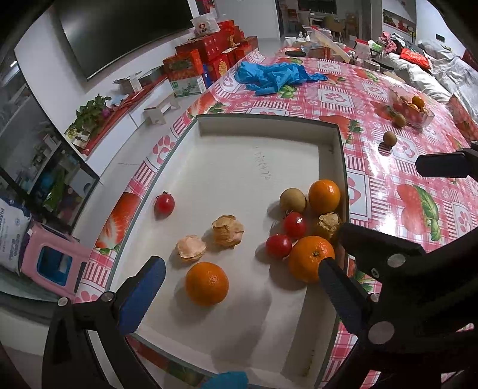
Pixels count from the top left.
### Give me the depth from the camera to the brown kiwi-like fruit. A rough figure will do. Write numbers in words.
Seventeen centimetres.

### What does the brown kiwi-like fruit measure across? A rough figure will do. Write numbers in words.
Three centimetres.

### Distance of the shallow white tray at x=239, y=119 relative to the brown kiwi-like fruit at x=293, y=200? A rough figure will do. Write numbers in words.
Fifteen centimetres.

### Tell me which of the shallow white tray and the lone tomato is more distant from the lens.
The shallow white tray.

